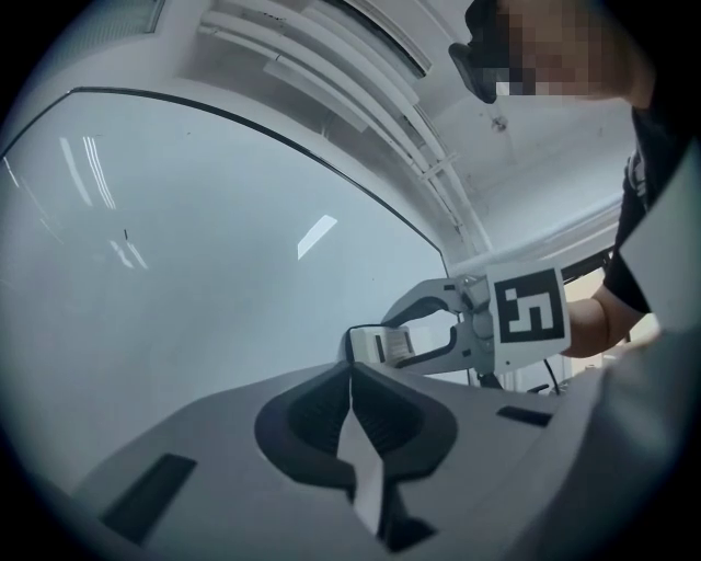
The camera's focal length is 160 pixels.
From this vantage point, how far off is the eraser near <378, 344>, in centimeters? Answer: approximately 18.3 cm
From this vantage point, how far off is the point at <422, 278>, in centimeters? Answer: approximately 40.7 cm
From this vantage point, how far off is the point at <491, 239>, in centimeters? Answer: approximately 162.7 cm
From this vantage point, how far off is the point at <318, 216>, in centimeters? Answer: approximately 23.0 cm
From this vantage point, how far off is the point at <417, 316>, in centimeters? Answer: approximately 22.6 cm
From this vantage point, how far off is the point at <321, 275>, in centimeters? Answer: approximately 20.1 cm
